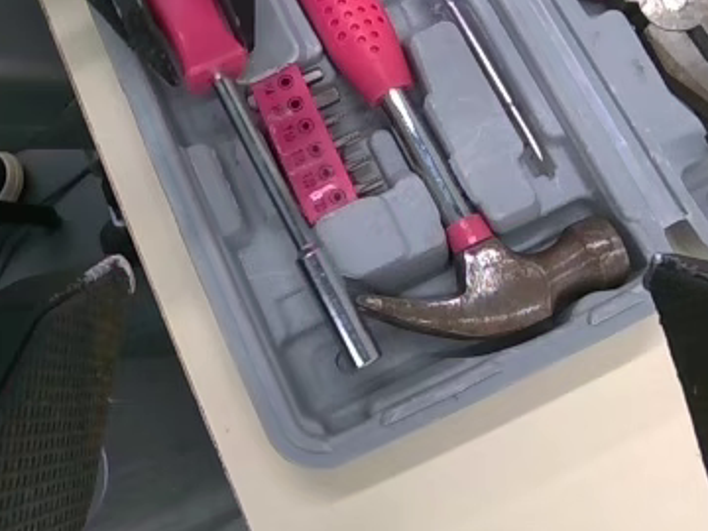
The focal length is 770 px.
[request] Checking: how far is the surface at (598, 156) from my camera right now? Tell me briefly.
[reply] It's about 8.6 in away.
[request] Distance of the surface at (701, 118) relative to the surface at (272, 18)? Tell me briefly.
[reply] approx 5.2 in
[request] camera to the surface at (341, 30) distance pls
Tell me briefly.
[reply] Roughly 8.9 in from the viewpoint.
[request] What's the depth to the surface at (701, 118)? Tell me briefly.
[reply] Close to 9.0 in.
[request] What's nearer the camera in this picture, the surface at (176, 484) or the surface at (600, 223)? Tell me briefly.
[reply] It looks like the surface at (600, 223) is nearer.
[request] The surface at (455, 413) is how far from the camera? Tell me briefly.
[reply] 8.9 in from the camera.
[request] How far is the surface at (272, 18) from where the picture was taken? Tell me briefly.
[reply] Roughly 9.0 in from the viewpoint.
